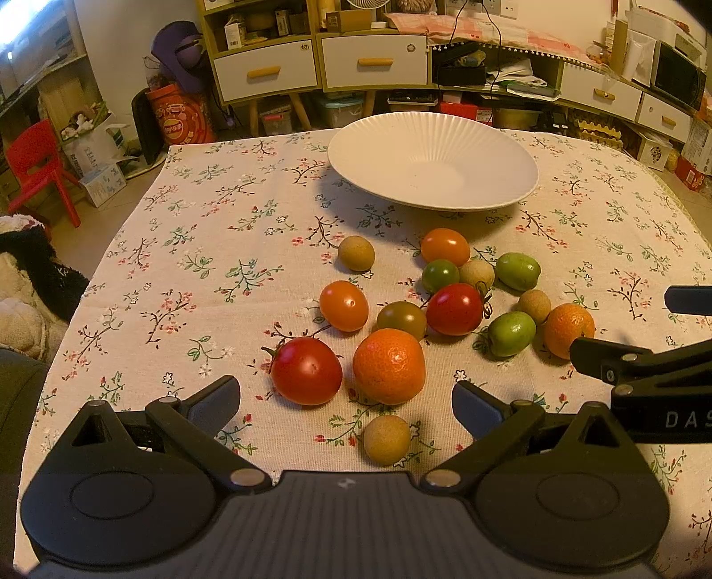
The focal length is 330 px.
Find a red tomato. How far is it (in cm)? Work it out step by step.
Pixel: (456, 308)
Edges: (426, 309), (483, 309)
Size in the image = 483 − 426 = 57 px
Real size ≈ 3.6 cm
Distance = focal length × real size / size in the image = 330 × 3.6 / 57 = 20.8 cm
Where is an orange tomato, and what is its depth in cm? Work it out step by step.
Pixel: (342, 302)
Edges: (325, 287), (363, 325)
Size in the image = √((363 − 325)² + (325 − 287)²) = 54 px
Real size ≈ 3.5 cm
Distance = focal length × real size / size in the image = 330 × 3.5 / 54 = 21.4 cm
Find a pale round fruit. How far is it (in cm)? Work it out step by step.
Pixel: (386, 435)
Edges: (362, 440), (410, 440)
Size in the image = 410 − 362 = 48 px
Real size ≈ 2.5 cm
Distance = focal length × real size / size in the image = 330 × 2.5 / 48 = 17.2 cm
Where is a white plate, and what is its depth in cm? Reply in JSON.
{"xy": [418, 159], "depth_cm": 34.1}
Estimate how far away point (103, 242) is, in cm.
91.2
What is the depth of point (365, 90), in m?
1.04
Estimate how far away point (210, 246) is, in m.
0.29
